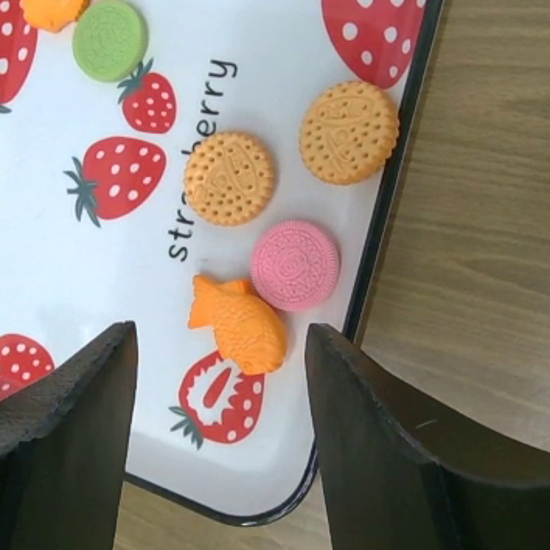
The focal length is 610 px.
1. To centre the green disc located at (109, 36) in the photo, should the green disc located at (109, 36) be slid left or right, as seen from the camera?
right
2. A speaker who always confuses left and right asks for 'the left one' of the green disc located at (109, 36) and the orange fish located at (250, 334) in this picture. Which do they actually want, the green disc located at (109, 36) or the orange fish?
the orange fish
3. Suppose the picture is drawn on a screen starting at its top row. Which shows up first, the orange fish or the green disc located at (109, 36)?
the green disc
